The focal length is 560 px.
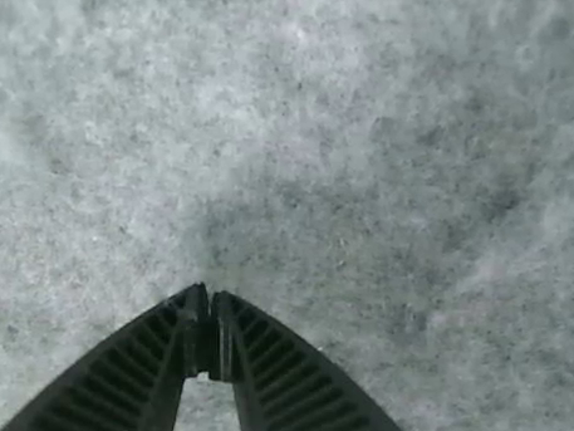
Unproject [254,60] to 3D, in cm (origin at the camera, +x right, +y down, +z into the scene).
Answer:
(-0.7, -3.4, 12.5)

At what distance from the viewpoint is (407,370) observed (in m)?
0.132

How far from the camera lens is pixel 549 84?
127 mm

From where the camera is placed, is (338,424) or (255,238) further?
(255,238)

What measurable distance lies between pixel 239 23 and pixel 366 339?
0.077 metres

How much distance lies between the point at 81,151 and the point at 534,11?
0.104 meters

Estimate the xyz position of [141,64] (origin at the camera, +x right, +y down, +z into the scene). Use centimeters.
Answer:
(-3.2, -3.4, 12.4)

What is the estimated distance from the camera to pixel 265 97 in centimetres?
12.6

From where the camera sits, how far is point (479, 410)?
0.133 metres

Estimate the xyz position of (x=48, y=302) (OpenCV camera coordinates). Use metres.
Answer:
(-0.055, 0.020, 0.128)

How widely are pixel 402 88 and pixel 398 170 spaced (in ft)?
0.059

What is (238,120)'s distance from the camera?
0.126 meters

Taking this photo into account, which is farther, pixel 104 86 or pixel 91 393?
pixel 104 86

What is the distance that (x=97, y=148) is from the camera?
0.125 metres

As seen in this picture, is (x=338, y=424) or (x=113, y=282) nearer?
(x=338, y=424)

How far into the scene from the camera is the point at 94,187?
126 millimetres

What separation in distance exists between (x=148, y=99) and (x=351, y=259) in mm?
58

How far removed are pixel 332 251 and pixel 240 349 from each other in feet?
0.113

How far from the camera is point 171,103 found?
4.92 inches

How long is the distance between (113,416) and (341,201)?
2.62 inches

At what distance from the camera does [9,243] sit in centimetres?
12.7
